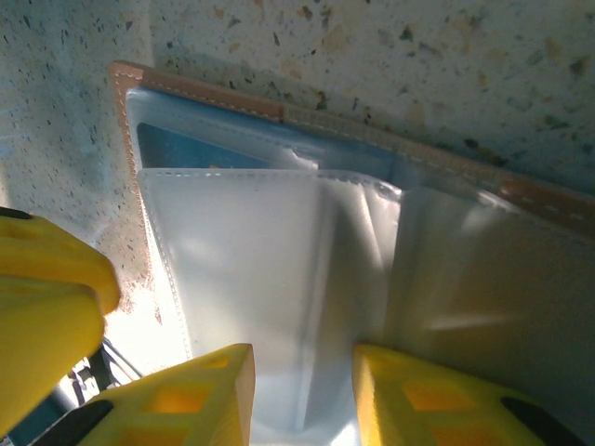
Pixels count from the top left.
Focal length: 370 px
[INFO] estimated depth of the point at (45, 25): 13 centimeters
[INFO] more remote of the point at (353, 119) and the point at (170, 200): The point at (170, 200)
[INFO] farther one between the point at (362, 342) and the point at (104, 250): The point at (104, 250)
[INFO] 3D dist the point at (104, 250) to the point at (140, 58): 11 centimeters
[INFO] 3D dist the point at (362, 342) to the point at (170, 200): 7 centimeters
